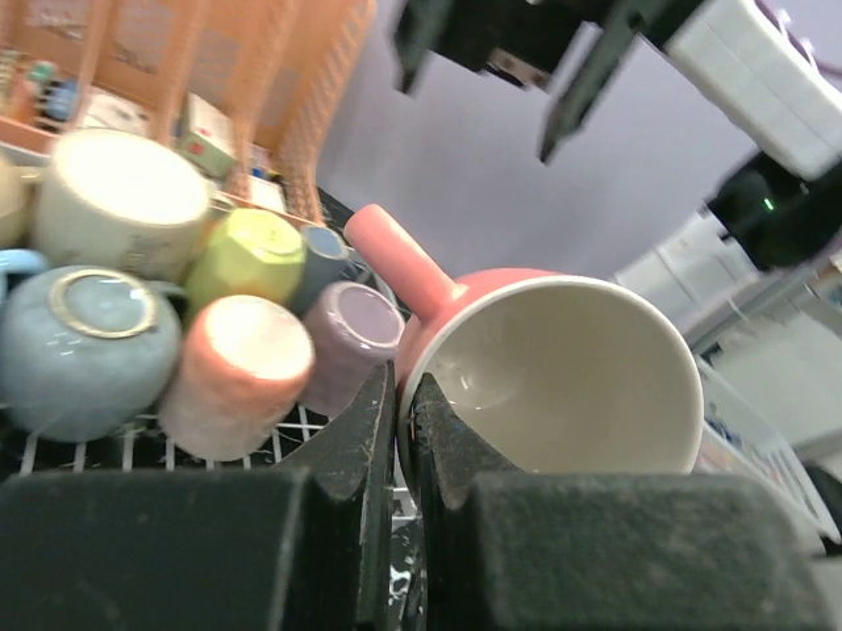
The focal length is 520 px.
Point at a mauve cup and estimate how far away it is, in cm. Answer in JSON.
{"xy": [355, 327], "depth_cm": 40.8}
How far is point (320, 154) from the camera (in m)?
0.82
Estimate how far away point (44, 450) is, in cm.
30.9
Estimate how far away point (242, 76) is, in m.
0.66
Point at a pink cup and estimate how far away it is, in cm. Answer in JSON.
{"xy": [574, 377], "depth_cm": 17.1}
